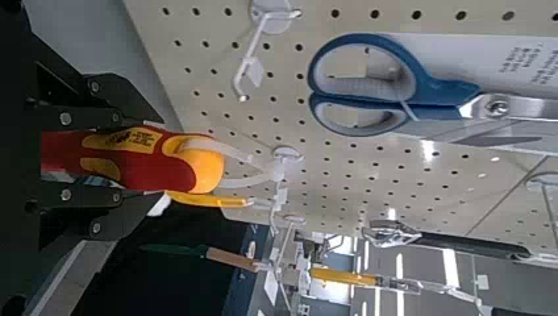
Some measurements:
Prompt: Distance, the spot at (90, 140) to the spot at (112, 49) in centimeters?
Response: 26.8 centimeters

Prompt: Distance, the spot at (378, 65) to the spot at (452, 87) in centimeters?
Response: 3.9 centimeters

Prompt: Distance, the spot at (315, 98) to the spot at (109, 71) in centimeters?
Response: 31.6 centimeters

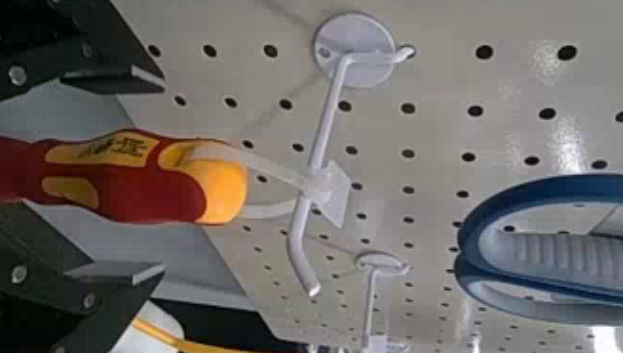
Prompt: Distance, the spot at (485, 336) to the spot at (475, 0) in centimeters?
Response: 31.4 centimeters

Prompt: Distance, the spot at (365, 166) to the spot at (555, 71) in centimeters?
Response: 9.9 centimeters

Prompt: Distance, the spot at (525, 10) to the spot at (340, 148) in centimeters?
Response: 10.5 centimeters

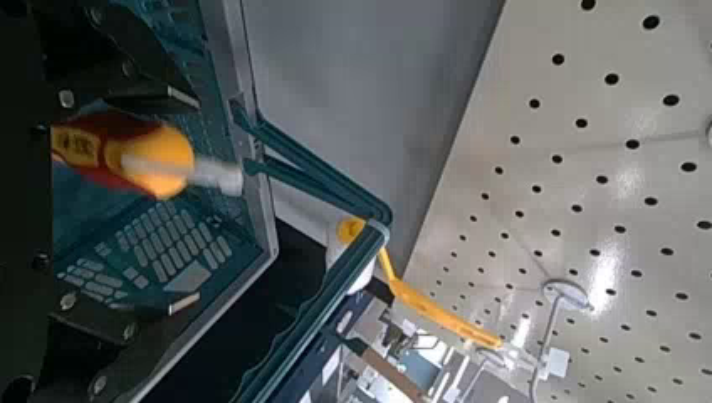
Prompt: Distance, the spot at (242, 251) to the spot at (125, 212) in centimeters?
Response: 11.1 centimeters

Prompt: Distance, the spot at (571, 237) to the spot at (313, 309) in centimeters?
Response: 20.2 centimeters

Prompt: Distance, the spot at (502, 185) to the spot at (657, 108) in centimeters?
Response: 10.4 centimeters

